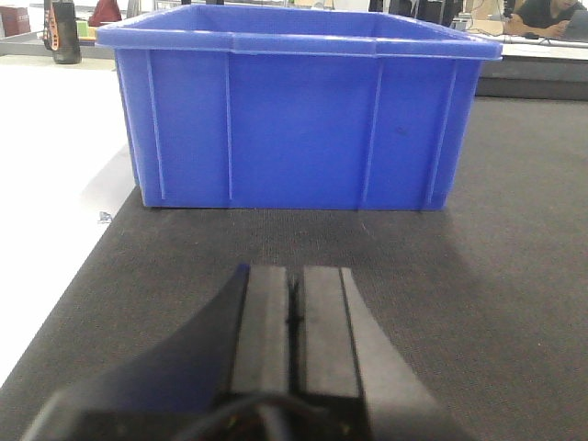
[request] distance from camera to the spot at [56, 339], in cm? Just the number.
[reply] 28.9
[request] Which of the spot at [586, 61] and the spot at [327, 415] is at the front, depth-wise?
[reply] spot at [327, 415]
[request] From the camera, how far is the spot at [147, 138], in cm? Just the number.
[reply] 41.8
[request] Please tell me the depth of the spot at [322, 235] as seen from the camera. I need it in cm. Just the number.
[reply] 41.7
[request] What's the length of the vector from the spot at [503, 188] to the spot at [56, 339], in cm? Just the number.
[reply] 48.7
